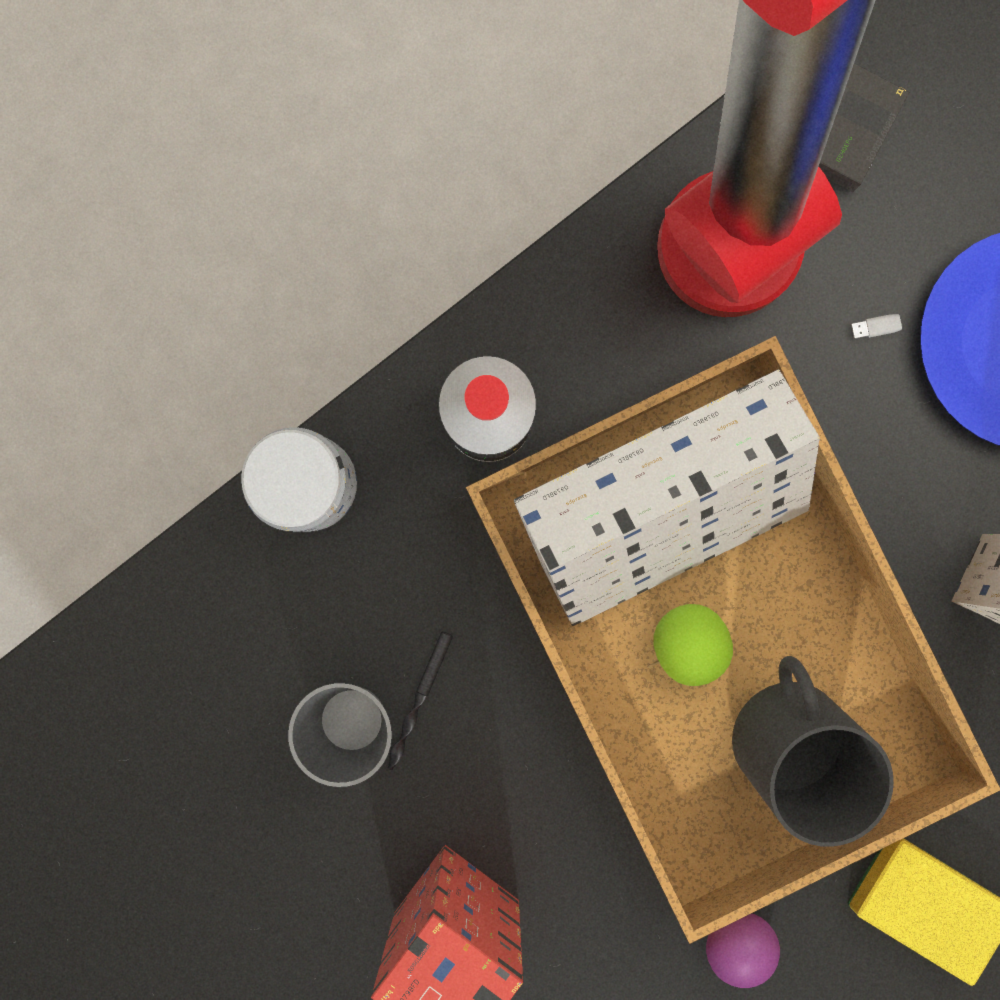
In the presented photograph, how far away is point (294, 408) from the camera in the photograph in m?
2.117

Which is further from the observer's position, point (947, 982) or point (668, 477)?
point (947, 982)

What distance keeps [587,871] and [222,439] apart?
3.701ft

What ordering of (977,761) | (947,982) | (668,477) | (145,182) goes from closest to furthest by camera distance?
(668,477) < (977,761) < (947,982) < (145,182)

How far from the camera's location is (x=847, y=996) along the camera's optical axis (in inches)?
45.85

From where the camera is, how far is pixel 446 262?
6.963 ft

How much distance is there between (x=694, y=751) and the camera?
116.6cm

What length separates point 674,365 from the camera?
1.176m

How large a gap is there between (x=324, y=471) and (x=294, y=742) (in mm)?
203

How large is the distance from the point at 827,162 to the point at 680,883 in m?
0.583

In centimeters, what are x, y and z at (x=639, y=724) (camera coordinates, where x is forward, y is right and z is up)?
(116.6, 11.2, -17.9)

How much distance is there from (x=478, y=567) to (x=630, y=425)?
16.7 cm

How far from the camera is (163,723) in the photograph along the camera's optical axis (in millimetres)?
1169

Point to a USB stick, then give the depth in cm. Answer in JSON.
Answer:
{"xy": [877, 326], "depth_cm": 116.9}

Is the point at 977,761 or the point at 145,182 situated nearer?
the point at 977,761

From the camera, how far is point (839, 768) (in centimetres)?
113.3

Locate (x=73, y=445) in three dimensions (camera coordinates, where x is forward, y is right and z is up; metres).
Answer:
(2.116, -0.618, 0.079)

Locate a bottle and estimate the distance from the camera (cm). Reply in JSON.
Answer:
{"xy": [487, 408], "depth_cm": 98.3}

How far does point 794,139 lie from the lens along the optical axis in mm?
833
